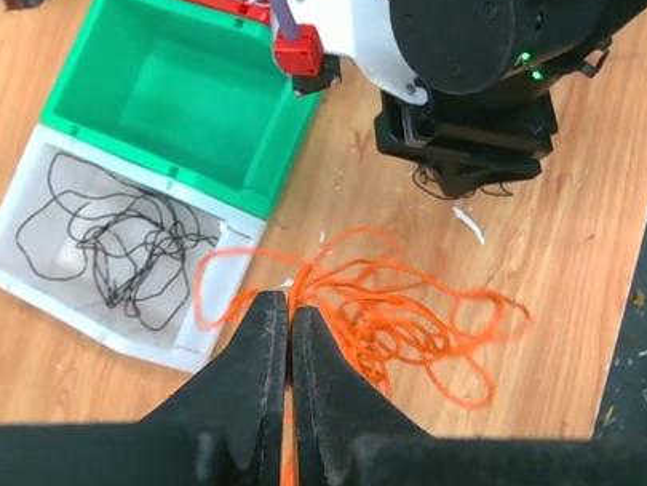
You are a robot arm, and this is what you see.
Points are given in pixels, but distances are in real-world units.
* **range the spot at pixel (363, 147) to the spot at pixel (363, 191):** 1.3 in.
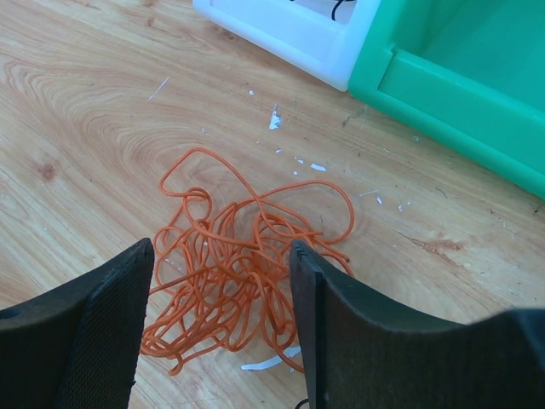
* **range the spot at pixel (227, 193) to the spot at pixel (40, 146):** 6.5 in.
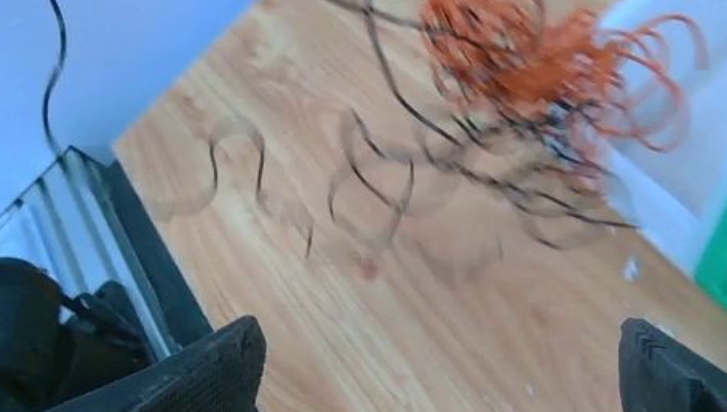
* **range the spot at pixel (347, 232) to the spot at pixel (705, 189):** 9.4 in.
